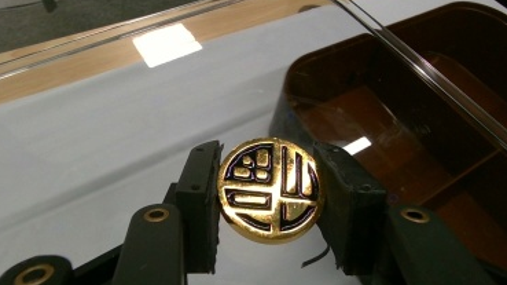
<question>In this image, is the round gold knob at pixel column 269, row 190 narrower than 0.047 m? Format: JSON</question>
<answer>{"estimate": true}</answer>
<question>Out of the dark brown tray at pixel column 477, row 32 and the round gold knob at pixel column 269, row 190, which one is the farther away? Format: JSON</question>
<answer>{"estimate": "dark brown tray"}</answer>
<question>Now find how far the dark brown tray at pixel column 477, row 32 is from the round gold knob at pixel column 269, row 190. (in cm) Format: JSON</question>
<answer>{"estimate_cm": 33.1}</answer>
